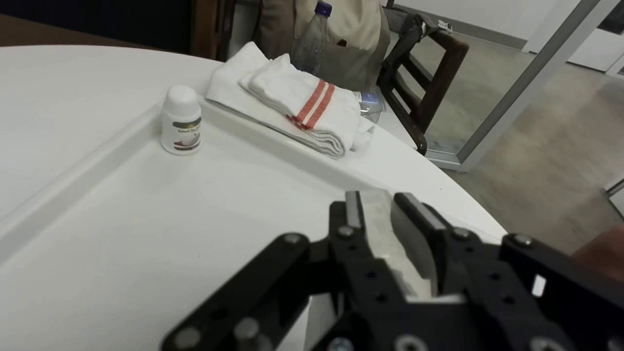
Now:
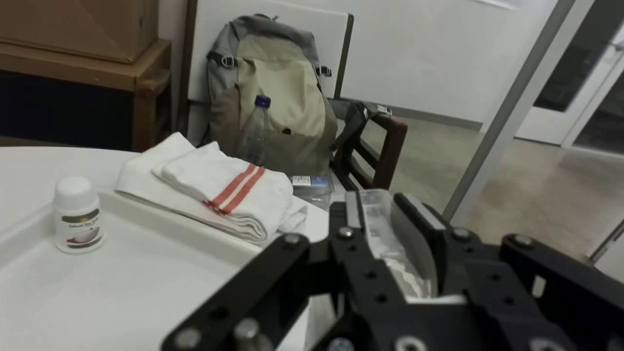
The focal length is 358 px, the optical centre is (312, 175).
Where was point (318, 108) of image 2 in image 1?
[374, 19]
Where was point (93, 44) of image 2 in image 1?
out of view
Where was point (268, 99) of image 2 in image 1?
[329, 7]
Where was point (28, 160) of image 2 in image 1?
[112, 60]
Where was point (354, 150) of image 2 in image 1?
[401, 66]
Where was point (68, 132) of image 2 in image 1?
[125, 29]
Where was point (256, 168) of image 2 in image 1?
[326, 85]
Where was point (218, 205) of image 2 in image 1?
[301, 121]
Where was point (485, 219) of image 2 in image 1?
[511, 144]
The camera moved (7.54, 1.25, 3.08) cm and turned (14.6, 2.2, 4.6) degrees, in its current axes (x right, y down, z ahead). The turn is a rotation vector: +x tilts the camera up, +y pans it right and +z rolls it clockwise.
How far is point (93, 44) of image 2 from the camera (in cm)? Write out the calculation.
In image 1: out of view, so can't triangulate
Depth ~ 71.1 cm
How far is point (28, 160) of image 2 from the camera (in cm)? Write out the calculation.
In image 1: (112, 60)
Lens distortion: small
With the camera's turn undone = (112, 60) rotated by (-14.6, -2.2, -4.6) degrees = (98, 170)
Disparity in x = 98 - 28 = 70 px
Pixels from centre = 98 - 312 = -214 px
Depth = (focal length * move right - pixels from centre * move ahead) / disparity = (358 * 7.54 - (-214) * 3.08) / 70 = (2699.32 - (-659.12)) / 70 = 3358.44 / 70 = 48.0 cm
